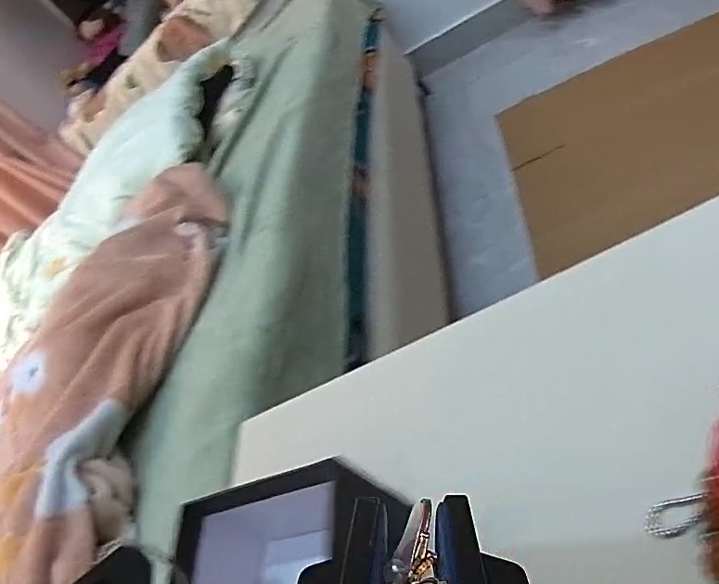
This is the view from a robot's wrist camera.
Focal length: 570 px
[request] For the log: distance between the black box near <250, 550> and the white desk near <584, 401> (centimeters)?
[reply] 16.1 centimeters
[request] What is the distance between the camera and the black box near <250, 550> (centimeters)?
[reply] 23.3 centimeters
[request] Give me the range from the camera to the white desk near <584, 401>. Use centimeters.
[reply] 22.6 centimeters
[request] From this vantage point, how far off is point <111, 69> (centimeters)?
[reply] 206.3 centimeters
